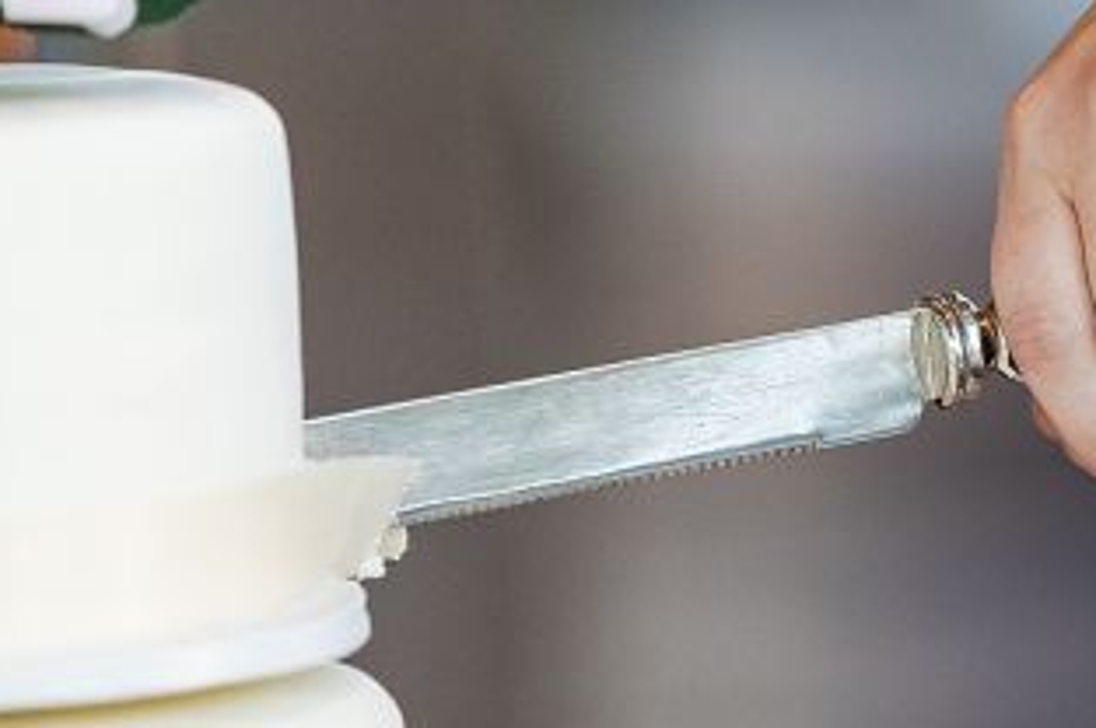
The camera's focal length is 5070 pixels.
Query: In three-dimensional space, how far apart are the spot at (264, 698) and the cake knife located at (677, 407) (m)?
Result: roughly 0.174 m
Query: Checking: how far is the cake knife from my camera right now (m)?
Result: roughly 1.206 m
Query: depth from camera for the spot at (197, 463)
Give it in m.
Result: roughly 1.054 m
